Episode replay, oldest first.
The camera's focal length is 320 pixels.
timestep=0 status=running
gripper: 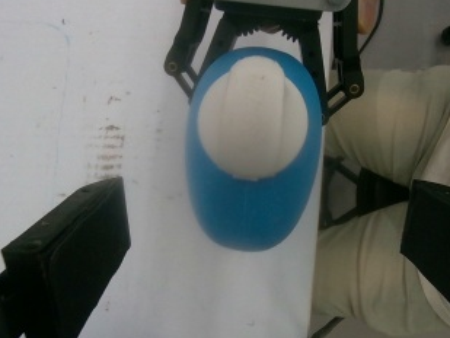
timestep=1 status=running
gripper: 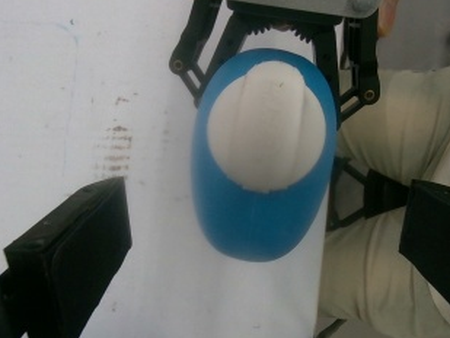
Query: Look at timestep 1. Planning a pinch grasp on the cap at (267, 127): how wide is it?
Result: Around 3.6 cm
